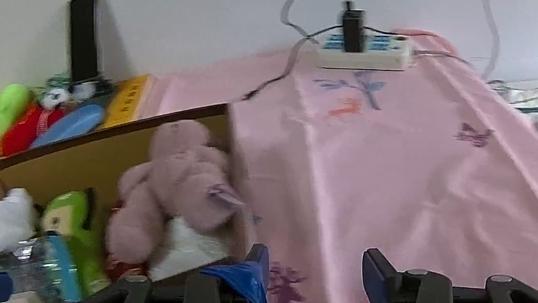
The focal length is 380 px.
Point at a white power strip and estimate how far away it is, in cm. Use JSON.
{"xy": [387, 52], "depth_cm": 62.1}
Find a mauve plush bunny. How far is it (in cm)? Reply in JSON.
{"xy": [196, 190], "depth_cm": 23.6}
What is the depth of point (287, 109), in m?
0.55
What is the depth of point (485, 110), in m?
0.51
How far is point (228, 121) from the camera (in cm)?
35.5
